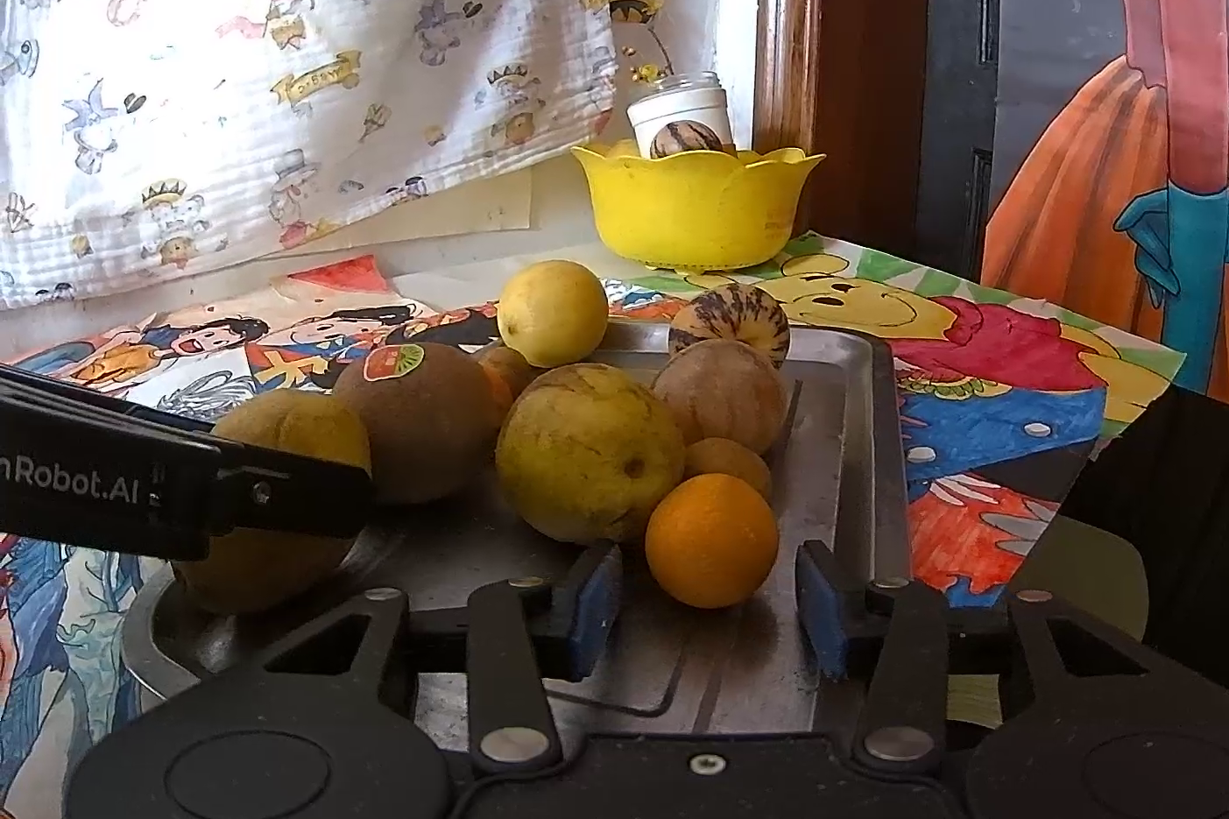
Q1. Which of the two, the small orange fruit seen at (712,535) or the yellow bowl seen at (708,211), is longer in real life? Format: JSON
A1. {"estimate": "yellow bowl"}

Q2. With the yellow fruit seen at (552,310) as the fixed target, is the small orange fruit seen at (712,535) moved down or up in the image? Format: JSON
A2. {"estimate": "up"}

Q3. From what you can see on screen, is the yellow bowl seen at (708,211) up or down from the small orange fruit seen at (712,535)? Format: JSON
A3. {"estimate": "up"}

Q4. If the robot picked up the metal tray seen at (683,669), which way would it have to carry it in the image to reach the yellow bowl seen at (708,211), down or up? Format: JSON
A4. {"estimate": "up"}

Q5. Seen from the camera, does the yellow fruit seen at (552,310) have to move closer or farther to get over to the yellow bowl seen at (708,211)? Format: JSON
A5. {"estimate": "farther"}

